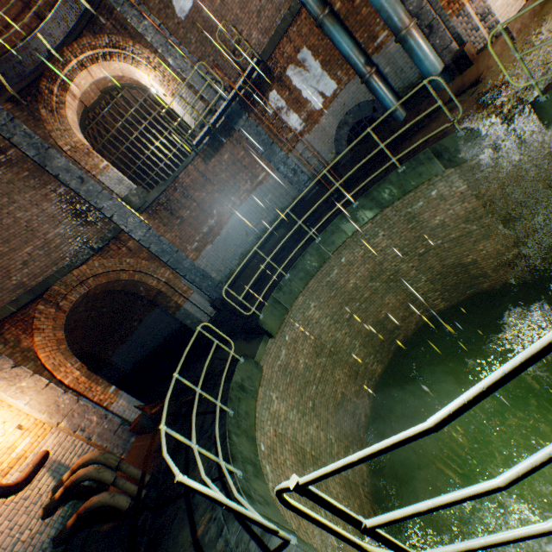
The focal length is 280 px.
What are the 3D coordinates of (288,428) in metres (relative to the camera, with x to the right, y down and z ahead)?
(0.30, 3.66, 6.64)

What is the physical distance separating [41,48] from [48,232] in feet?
18.8

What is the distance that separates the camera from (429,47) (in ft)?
23.8

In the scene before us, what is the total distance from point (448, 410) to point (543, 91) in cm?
594

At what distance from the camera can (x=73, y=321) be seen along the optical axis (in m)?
12.3

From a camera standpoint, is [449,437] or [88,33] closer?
[88,33]

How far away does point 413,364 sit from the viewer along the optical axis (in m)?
10.1

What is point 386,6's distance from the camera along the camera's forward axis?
22.7 ft

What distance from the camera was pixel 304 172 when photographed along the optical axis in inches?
424

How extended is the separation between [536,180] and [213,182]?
371 inches

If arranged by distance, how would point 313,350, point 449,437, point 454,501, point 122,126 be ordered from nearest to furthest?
point 454,501
point 313,350
point 449,437
point 122,126

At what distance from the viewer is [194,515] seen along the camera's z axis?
3.82m

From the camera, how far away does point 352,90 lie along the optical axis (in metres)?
9.03

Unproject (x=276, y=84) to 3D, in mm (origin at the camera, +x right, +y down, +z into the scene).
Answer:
(15, -6576, 9500)

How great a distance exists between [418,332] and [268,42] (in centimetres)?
1088

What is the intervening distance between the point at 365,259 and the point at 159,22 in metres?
10.1

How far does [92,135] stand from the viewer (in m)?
12.9

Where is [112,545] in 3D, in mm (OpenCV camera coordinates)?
(-2757, 4547, 4656)

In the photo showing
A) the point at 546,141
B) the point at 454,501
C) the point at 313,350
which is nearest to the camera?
the point at 454,501

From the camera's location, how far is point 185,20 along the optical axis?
8.98 m

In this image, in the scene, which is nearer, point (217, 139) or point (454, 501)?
point (454, 501)

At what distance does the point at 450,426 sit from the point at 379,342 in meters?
4.87

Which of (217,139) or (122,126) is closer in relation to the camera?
(217,139)
